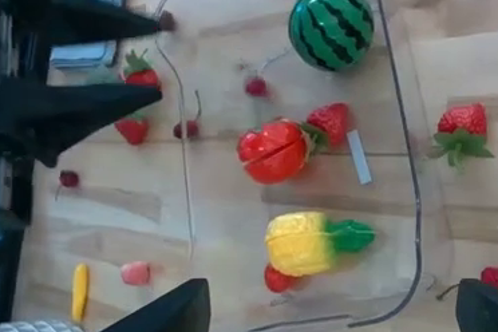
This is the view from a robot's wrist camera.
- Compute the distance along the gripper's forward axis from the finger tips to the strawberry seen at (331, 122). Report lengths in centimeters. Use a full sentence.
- Moving straight along its axis, the tool tip reaches the level of the strawberry seen at (331, 122) after 24.2 cm.
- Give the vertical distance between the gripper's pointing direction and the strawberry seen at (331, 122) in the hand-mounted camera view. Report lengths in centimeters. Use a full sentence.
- The end-effector-frame vertical offset from the gripper line to the strawberry seen at (331, 122) comes out to 1.0 cm up.
